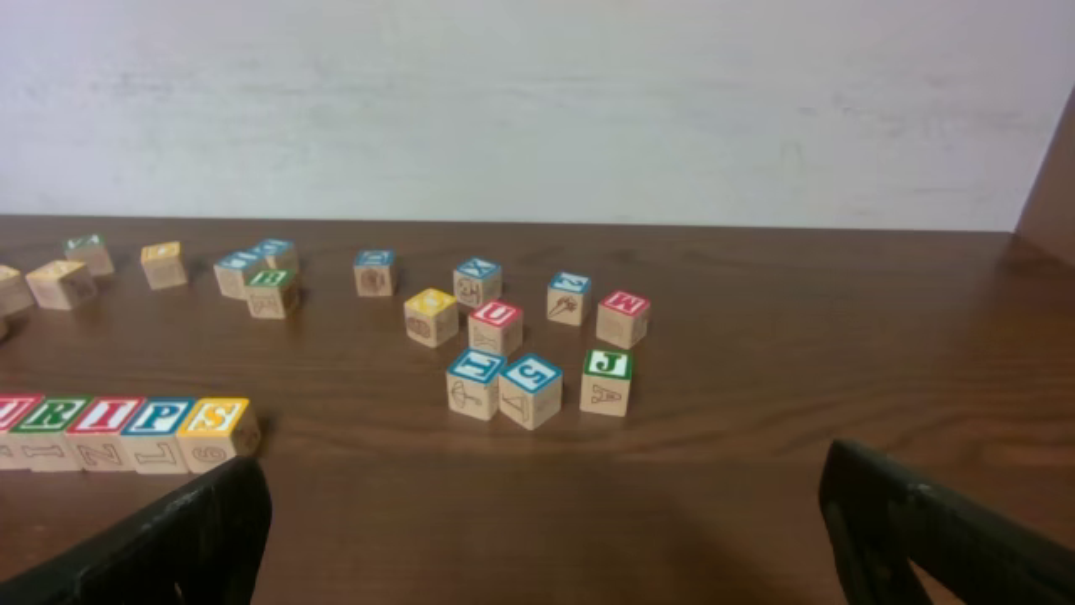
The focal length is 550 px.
The block at column 531, row 378 measures 39 millimeters across.
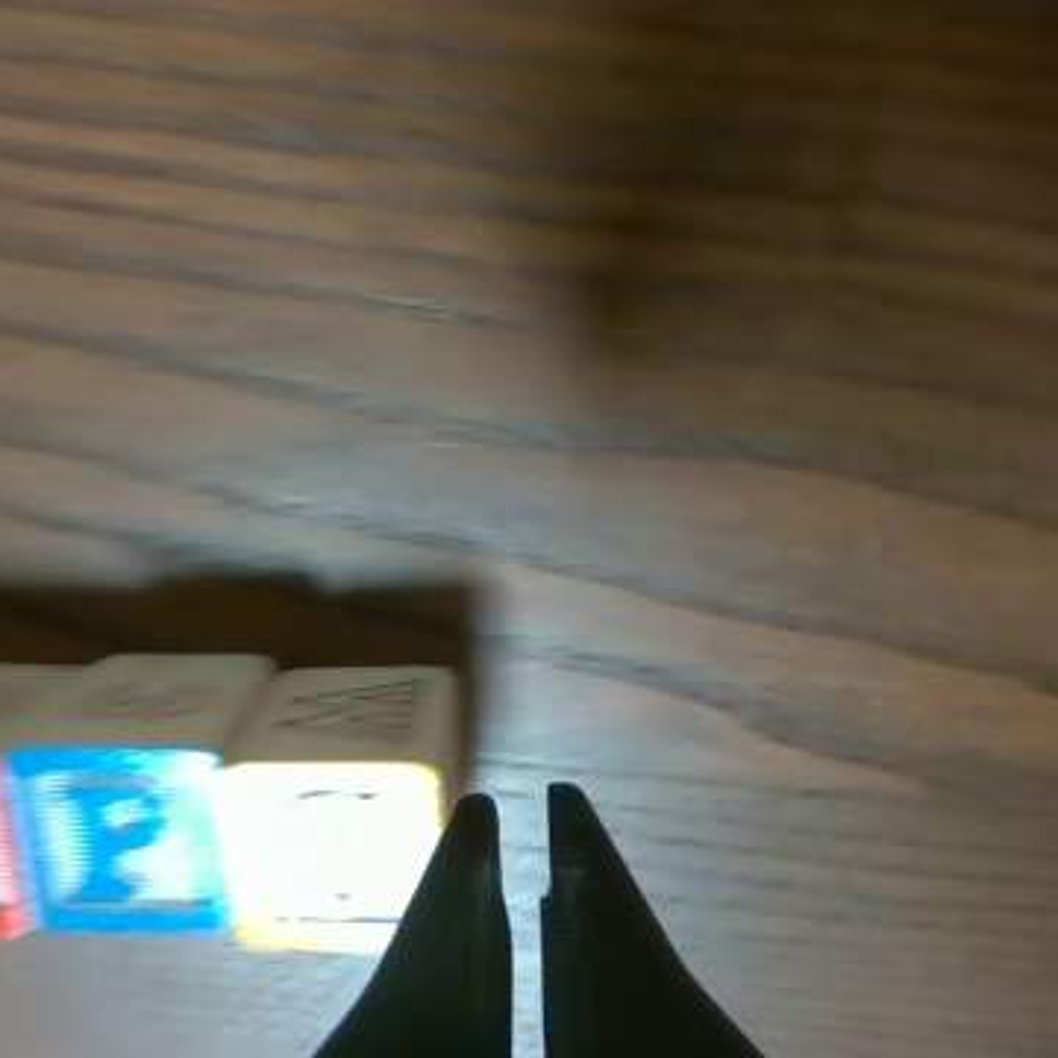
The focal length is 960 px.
The blue block at column 110, row 803 measures 28 millimeters across.
